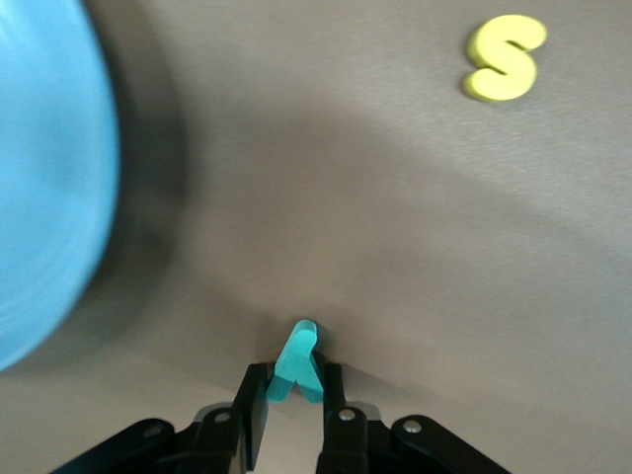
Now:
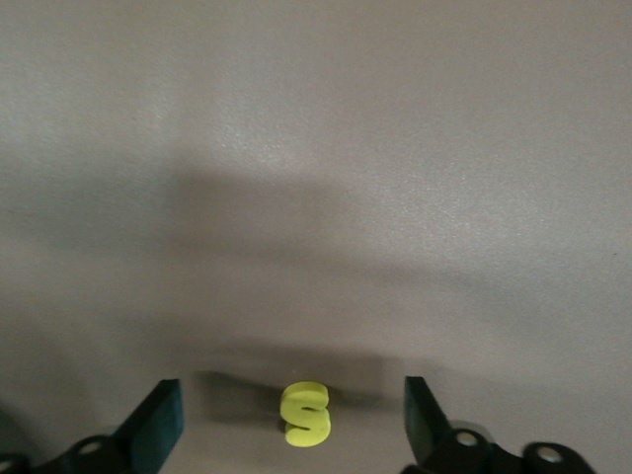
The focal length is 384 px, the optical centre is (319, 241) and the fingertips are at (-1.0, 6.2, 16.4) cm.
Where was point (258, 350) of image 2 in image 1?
out of view
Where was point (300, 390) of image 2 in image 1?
[508, 19]
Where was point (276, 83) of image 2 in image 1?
out of view
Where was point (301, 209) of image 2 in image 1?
out of view
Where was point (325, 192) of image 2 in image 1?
out of view
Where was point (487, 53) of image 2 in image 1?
out of view
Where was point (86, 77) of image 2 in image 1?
out of view
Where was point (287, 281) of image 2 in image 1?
out of view
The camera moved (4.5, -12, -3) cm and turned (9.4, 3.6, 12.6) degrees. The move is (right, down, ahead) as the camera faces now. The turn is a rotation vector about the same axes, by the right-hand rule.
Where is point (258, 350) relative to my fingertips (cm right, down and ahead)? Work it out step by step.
Same point in image 1: out of view, so can't triangulate
Depth ≈ 16.1 cm
Right of the camera = (x - centre x) × depth / focal length = (258 - 319) × 16.1 / 384 = -2.6 cm
Down from the camera = (y - centre y) × depth / focal length = (350 - 241) × 16.1 / 384 = 4.6 cm
From the fingertips = (right, down, depth) - fingertips = (-2.6, 4.6, 16.1) - (-1.0, 6.2, 16.4) = (-1.6, -1.6, -0.3) cm
Between the fingers? maybe
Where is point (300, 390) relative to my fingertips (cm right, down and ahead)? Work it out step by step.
Same point in image 1: (508, 19)
Lens distortion: small
Without the rotation = (508, 19) rotated by (-9.4, -3.6, -12.6) degrees = (425, 71)
Shift in y = 71 - 390 = -319 px
Pixels from centre = 71 - 241 = -170 px
Depth = (focal length × move down - pixels from centre × move ahead) / shift = (384 × (-12) - (-170) × (-3)) / (-319) = (-4608 - 510) / (-319) = -5118 / (-319) = 16.0 cm
Right of the camera = (x - centre x) × depth / focal length = (300 - 319) × 16.0 / 384 = -0.8 cm
Down from the camera = (y - centre y) × depth / focal length = (390 - 241) × 16.0 / 384 = 6.2 cm
From the fingertips = (right, down, depth) - fingertips = (-0.8, 6.2, 16.0) - (-1.0, 6.2, 16.4) = (0.2, 0.0, -0.4) cm
Between the fingers? yes
